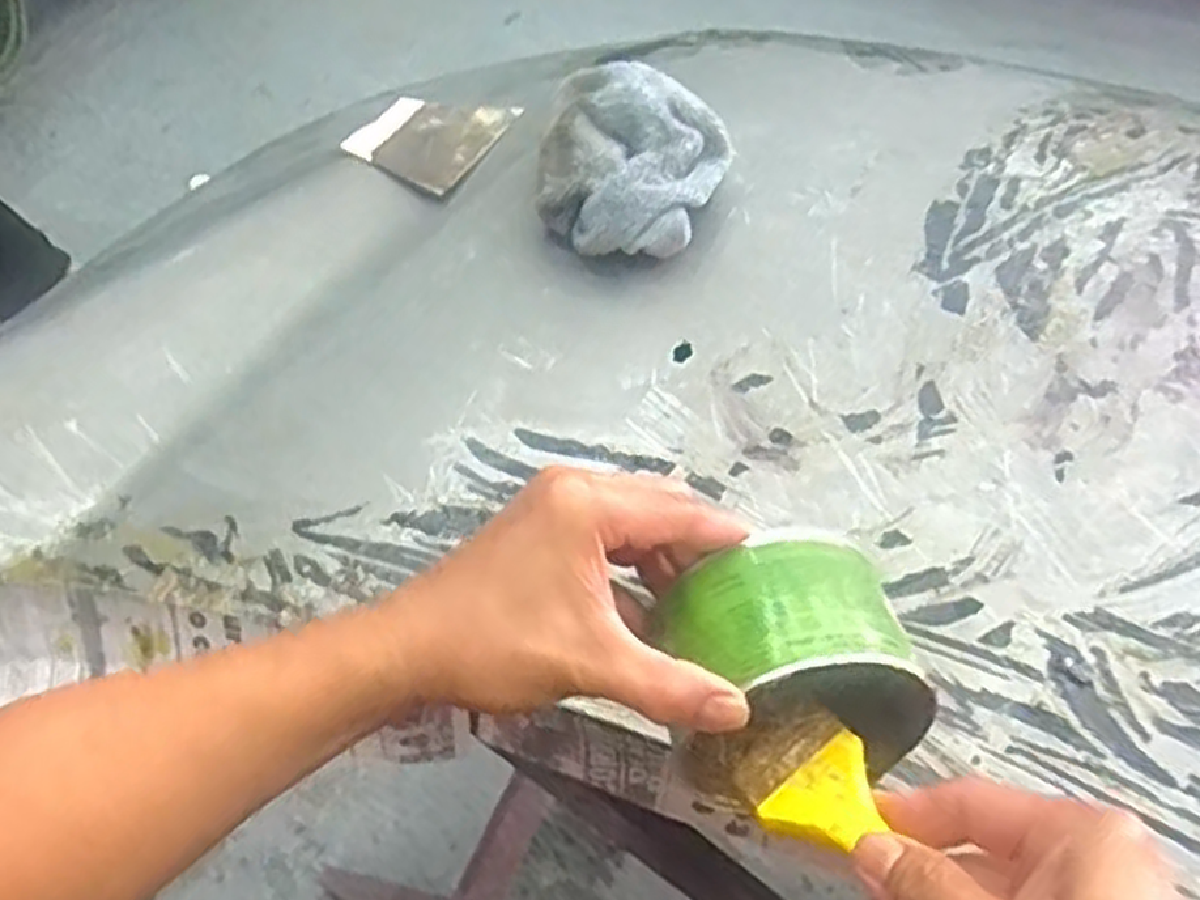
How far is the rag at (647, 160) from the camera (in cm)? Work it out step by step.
Endpoints: (538, 155), (734, 154)
True size ≈ 13.4 cm
Size in pixels = √((734 - 538)² + (155 - 154)²) = 196 px
Focal length ≈ 980 px
Depth = focal length × true size / size in pixels = 980 × 13.4 / 196 = 67.0 cm
